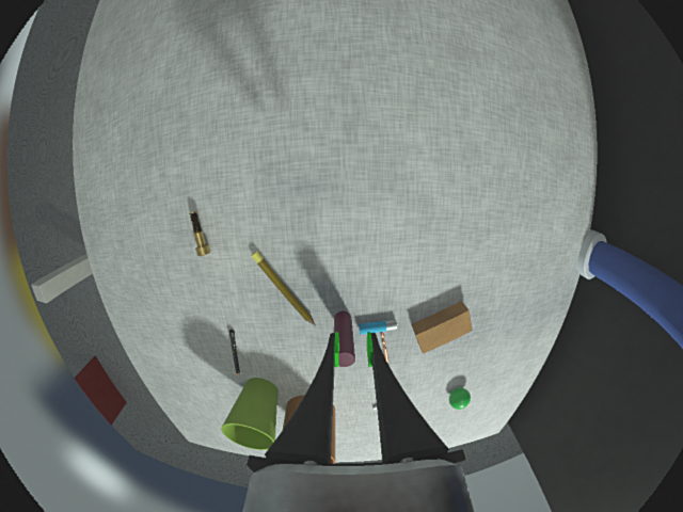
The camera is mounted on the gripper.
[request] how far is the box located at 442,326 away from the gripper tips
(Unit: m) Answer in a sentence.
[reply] The box located at 442,326 is located 0.19m from the end effector's fingertips.
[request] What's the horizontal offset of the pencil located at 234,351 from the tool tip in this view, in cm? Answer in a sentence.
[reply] The arm's lateral step to align the jaws with the pencil located at 234,351 is 17cm to the left.
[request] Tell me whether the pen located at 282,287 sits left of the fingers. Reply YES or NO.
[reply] YES
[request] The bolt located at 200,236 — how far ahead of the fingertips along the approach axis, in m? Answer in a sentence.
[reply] Looking down the gripper's axis, the fingertips are behind the bolt located at 200,236 by 0.12m.
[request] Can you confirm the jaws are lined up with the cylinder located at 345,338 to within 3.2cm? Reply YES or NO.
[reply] NO
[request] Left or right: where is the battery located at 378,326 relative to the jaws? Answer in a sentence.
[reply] To line up with the battery located at 378,326, the gripper must shift right.
